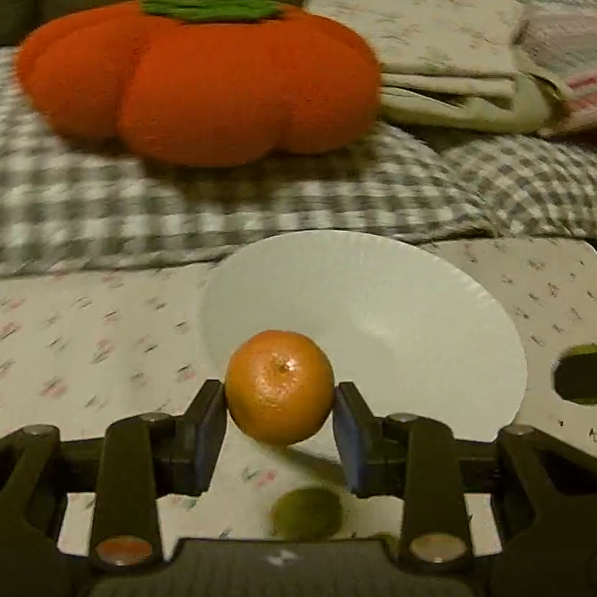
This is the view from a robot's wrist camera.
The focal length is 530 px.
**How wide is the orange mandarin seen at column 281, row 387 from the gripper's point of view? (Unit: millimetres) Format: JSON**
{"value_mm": 32}

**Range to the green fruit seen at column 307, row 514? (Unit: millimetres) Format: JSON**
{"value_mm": 253}

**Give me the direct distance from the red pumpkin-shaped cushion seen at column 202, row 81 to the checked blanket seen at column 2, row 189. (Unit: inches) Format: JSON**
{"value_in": 7.1}

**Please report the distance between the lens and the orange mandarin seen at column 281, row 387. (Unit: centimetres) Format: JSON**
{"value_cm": 14.6}

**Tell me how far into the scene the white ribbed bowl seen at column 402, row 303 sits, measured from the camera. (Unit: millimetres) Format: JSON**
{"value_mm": 388}

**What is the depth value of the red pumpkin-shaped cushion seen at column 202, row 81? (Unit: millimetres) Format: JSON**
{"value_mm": 385}

